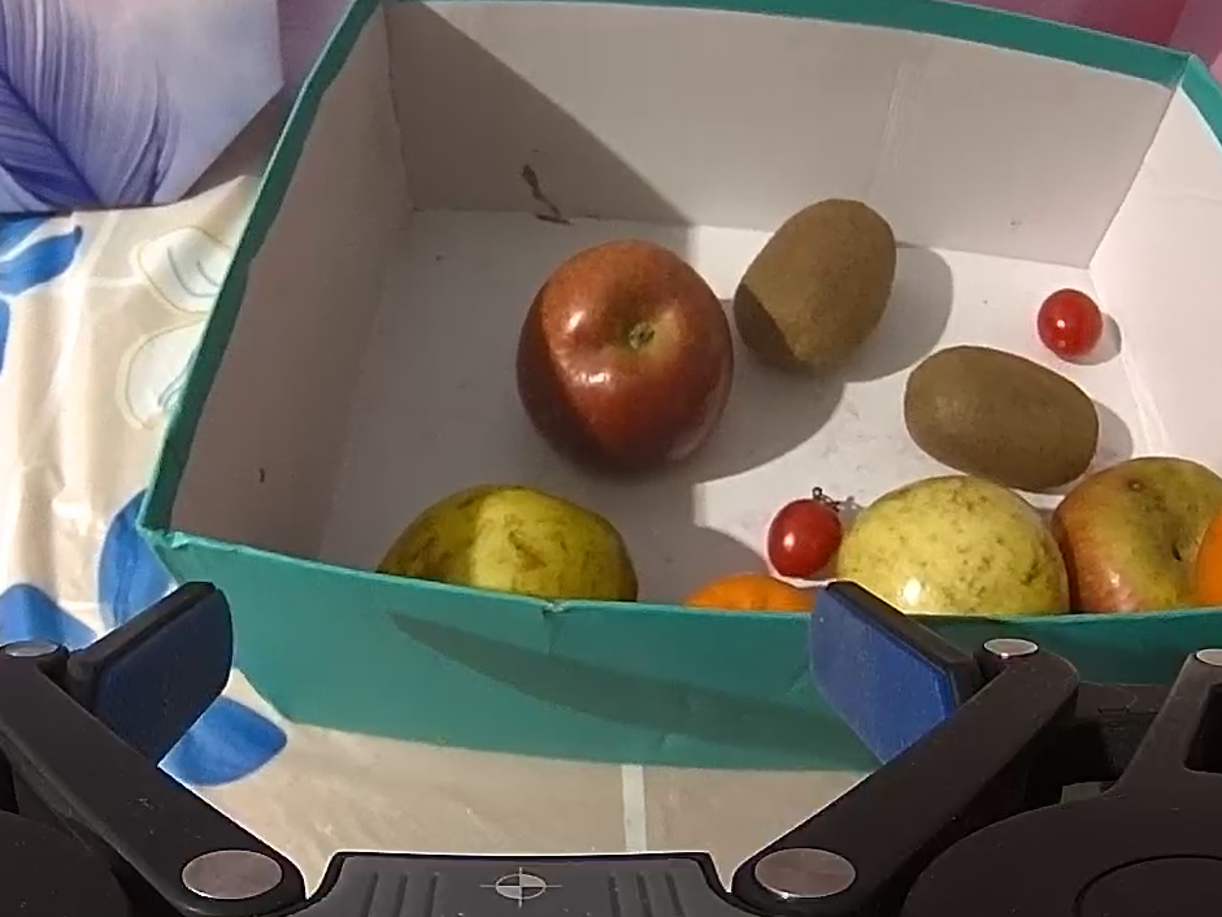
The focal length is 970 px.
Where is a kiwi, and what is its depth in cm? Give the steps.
Position in the image: (813, 294)
Opposite edges: (765, 245), (873, 329)
Size in the image = sqrt((873 - 765)**2 + (329 - 245)**2) = 137 px
Real size ~ 4.4 cm
Depth = focal length * real size / size in the image = 970 * 4.4 / 137 = 31.2 cm
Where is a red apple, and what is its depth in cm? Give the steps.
Position in the image: (626, 335)
Opposite edges: (624, 240), (624, 470)
Size in the image = 470 - 240 = 230 px
Real size ~ 6.6 cm
Depth = focal length * real size / size in the image = 970 * 6.6 / 230 = 27.8 cm
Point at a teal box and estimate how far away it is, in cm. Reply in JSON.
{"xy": [482, 124], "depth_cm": 33.7}
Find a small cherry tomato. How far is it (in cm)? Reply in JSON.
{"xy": [1066, 324], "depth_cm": 30.7}
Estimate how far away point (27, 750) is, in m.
0.07
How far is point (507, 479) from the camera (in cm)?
29.7
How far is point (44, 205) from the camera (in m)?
0.38
